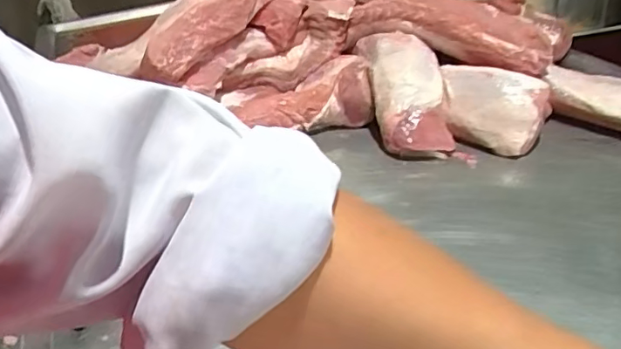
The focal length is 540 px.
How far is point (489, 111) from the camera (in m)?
0.91
